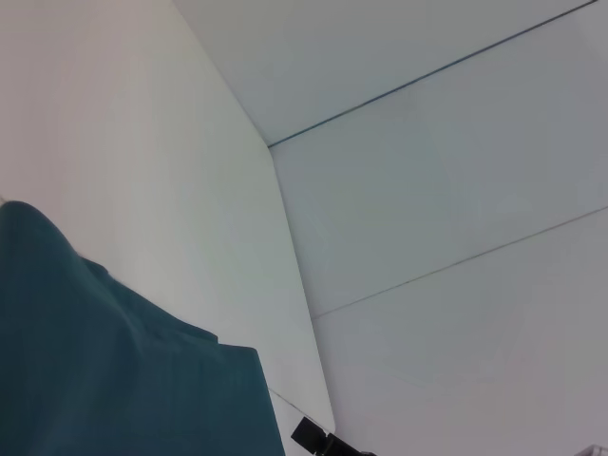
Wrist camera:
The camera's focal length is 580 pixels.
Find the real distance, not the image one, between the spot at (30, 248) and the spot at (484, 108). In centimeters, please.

88.9 cm

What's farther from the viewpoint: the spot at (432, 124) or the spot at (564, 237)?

the spot at (432, 124)

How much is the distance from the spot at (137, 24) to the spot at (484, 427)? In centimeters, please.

67.9 cm

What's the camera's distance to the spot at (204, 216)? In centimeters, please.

65.3 cm

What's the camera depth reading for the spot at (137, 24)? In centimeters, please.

69.1 cm

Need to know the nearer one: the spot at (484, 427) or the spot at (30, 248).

the spot at (30, 248)

